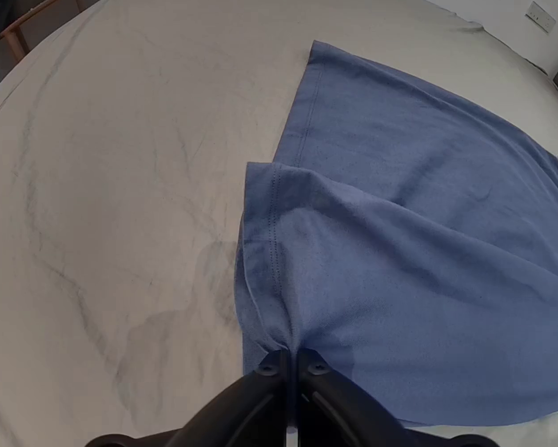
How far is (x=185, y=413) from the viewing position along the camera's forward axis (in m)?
0.12

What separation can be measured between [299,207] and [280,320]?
0.243ft

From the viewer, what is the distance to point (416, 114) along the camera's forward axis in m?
0.23

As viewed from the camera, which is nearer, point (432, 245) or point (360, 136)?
point (432, 245)

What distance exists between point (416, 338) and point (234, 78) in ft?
0.96

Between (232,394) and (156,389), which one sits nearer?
(232,394)

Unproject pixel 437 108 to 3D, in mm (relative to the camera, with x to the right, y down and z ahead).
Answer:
(184, -139, 240)

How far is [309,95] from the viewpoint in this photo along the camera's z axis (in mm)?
235

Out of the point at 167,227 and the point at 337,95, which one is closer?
the point at 167,227

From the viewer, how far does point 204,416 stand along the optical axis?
0.06m

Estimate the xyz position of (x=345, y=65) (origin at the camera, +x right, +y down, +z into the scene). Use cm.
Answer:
(7.4, -18.3, 25.0)

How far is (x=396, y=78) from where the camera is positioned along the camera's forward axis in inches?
9.63

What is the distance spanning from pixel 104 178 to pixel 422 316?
27.2 cm

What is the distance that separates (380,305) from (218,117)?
20.5 cm

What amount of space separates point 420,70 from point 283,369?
1.373 ft

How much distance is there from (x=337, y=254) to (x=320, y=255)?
12 mm

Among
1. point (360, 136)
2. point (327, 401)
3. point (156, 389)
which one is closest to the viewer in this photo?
point (327, 401)

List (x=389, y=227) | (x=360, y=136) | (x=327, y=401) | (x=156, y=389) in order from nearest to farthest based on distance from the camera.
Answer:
(x=327, y=401) < (x=156, y=389) < (x=389, y=227) < (x=360, y=136)

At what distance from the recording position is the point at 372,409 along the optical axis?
0.06 meters

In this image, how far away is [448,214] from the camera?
0.601 ft

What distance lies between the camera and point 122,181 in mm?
183

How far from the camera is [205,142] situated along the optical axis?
204 millimetres

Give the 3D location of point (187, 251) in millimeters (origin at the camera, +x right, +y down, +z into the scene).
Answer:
(-62, 18, 162)
